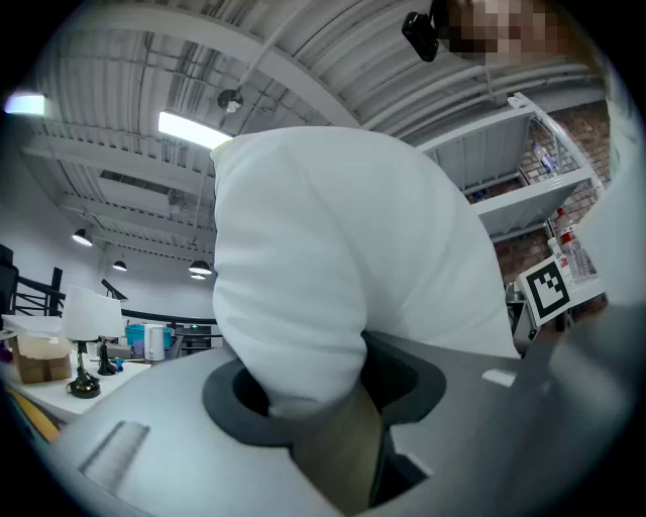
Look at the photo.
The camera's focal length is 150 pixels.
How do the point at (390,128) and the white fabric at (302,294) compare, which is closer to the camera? The white fabric at (302,294)
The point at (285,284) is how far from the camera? 6.3cm
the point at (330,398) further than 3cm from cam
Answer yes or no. Yes
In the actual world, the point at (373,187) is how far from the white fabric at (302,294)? 6.2cm
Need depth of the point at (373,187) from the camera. 7.1cm
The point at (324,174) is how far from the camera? 6.9cm
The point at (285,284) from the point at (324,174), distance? 5.5cm
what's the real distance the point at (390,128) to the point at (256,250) 170.4cm
